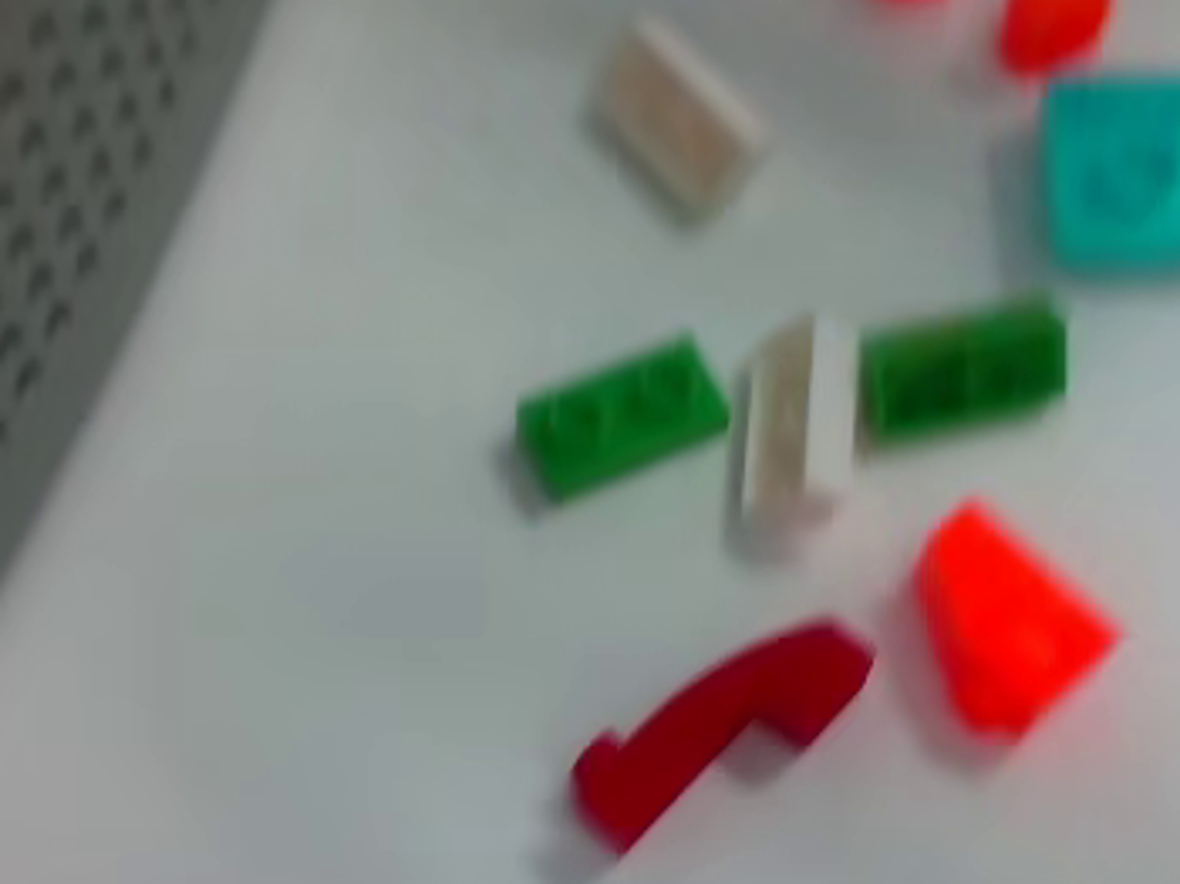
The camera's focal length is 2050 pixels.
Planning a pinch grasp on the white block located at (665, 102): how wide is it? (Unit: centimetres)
2.0 cm
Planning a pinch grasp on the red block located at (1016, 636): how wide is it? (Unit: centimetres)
3.0 cm
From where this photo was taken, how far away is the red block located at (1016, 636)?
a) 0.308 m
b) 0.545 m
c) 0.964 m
a) 0.308 m
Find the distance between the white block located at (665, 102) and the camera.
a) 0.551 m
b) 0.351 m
b) 0.351 m
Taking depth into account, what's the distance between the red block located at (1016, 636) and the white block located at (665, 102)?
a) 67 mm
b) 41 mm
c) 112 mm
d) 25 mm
c) 112 mm
